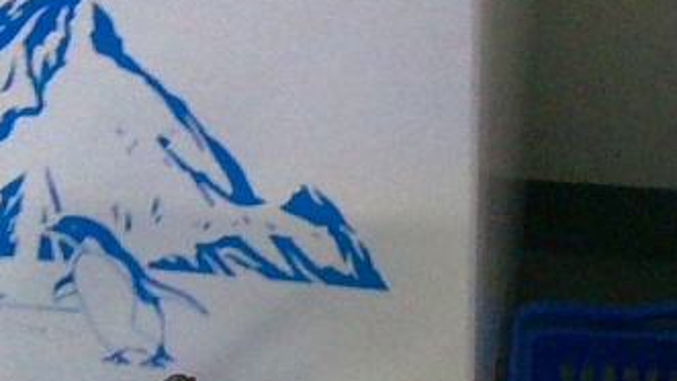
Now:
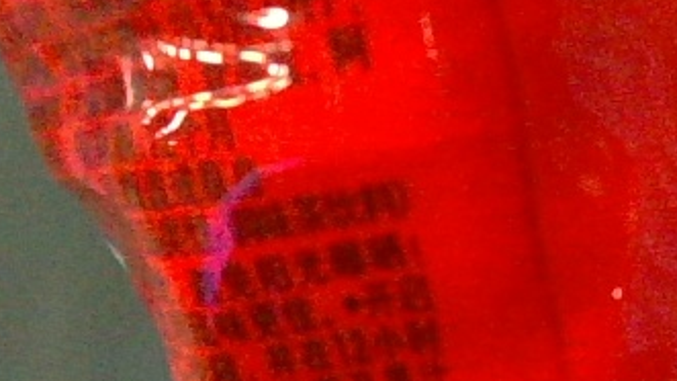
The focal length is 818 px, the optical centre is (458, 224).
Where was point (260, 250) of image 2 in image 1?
out of view
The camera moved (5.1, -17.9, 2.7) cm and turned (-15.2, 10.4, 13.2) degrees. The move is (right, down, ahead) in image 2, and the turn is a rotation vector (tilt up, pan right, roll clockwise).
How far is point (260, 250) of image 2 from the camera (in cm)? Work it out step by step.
Same point in image 1: out of view, so can't triangulate
Depth by eye ≈ 6.1 cm
